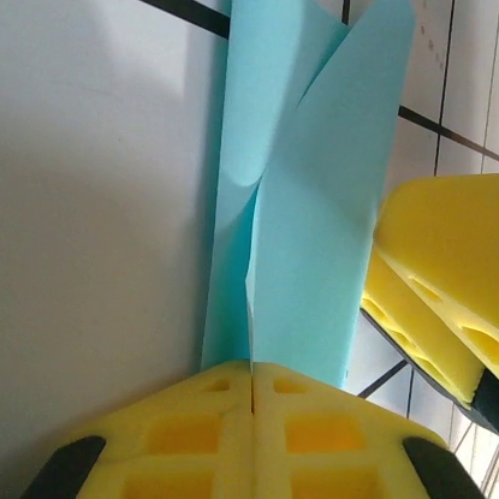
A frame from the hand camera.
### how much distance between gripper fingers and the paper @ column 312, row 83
The paper @ column 312, row 83 sits 0.065 m from the gripper's fingertips.

